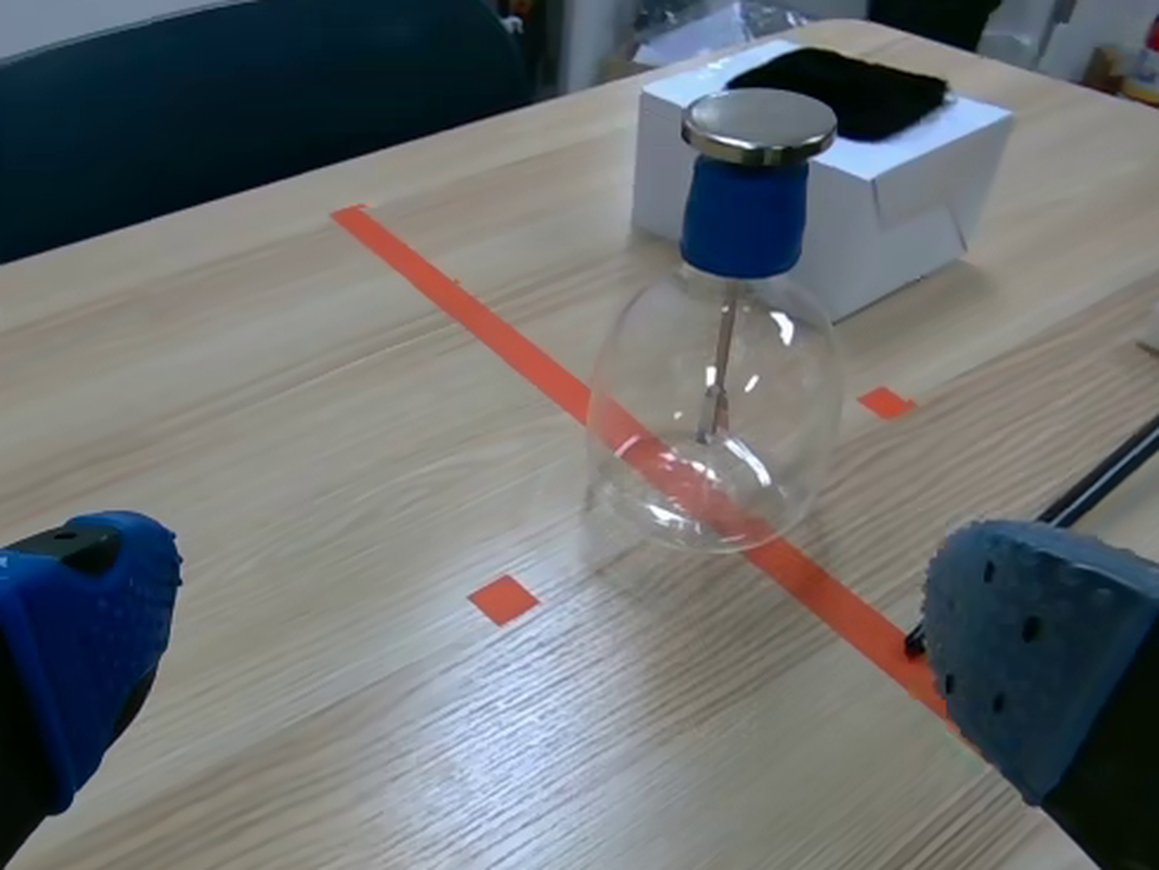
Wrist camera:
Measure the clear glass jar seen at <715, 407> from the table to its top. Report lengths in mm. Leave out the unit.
155
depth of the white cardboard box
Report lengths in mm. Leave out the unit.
447
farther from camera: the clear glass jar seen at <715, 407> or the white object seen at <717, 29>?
white object
